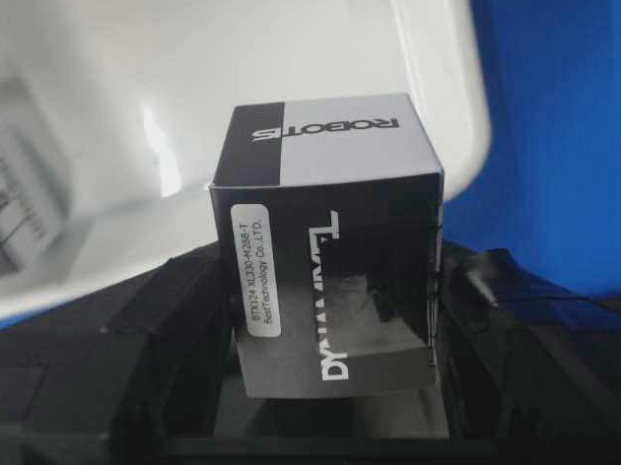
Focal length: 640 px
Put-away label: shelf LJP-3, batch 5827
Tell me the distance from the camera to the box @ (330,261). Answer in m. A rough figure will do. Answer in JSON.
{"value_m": 0.13}

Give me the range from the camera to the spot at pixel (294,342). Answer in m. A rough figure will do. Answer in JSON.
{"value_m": 0.15}

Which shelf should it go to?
Shelf LJP-3

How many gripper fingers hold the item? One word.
Two

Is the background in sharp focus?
No, the background is blurry.

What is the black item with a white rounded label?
A Dynamixel box

